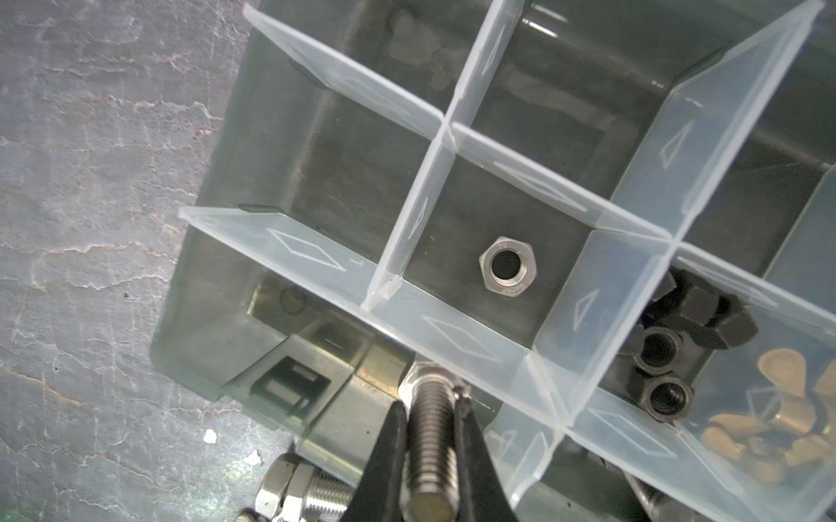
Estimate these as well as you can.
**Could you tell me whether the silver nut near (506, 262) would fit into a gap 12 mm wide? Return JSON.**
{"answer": false}

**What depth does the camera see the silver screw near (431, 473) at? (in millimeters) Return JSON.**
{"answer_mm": 69}

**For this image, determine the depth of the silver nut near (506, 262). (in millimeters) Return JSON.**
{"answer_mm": 142}

